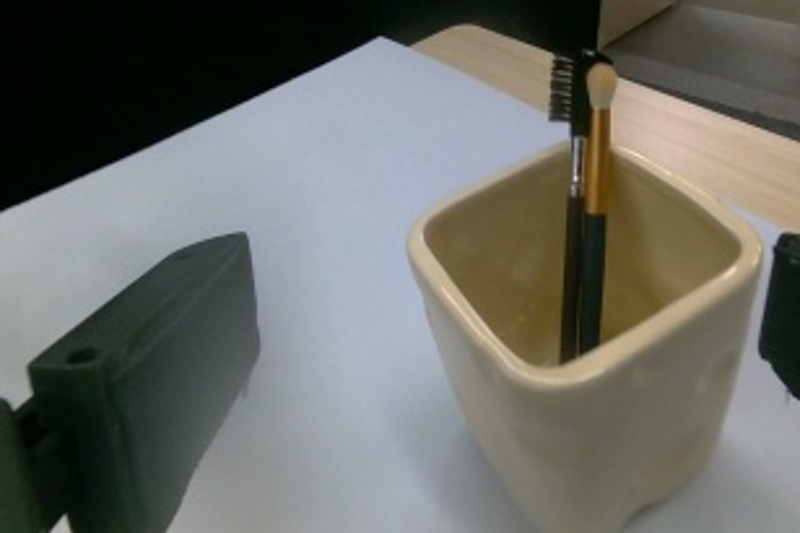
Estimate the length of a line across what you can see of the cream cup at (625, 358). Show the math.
True span ≈ 12.1 cm
Endpoints: (477, 189), (710, 454)
Apparent span = √((710 − 477)² + (454 − 189)²) = 353 px
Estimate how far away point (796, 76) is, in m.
1.502
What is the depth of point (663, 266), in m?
0.191
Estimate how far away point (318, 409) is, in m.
0.264
